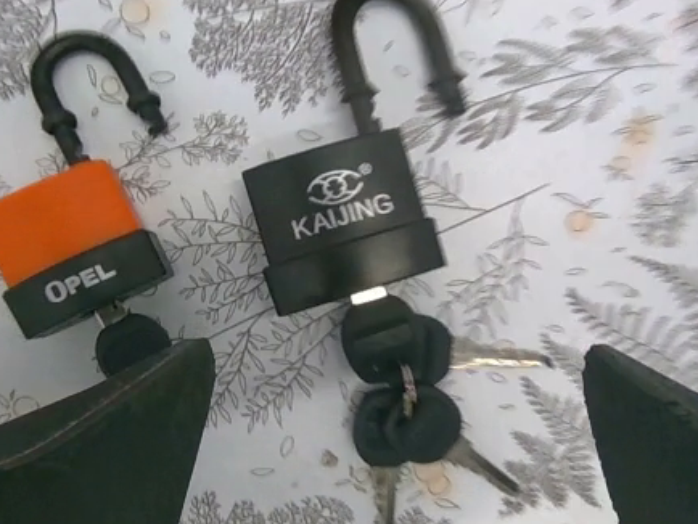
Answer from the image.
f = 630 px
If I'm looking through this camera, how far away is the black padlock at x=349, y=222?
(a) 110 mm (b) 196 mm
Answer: b
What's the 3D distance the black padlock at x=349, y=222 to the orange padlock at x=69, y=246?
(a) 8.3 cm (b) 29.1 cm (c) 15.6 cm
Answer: a
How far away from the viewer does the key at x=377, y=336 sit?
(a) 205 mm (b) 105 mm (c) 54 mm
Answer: a
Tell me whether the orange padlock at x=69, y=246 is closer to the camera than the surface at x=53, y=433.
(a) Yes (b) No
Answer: b
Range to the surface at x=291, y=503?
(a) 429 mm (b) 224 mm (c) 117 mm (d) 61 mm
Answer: b
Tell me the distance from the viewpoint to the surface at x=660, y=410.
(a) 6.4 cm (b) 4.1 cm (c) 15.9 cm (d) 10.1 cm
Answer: d
